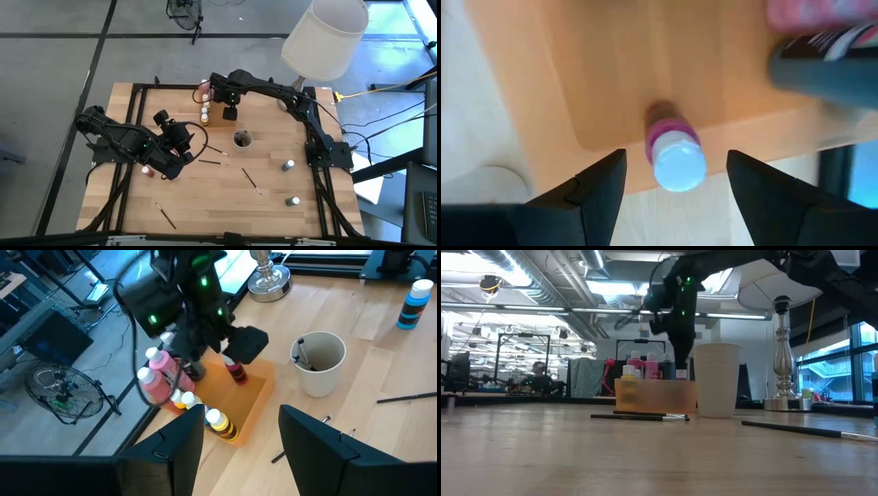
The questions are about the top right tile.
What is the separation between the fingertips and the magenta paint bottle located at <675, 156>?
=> 0.3 centimeters
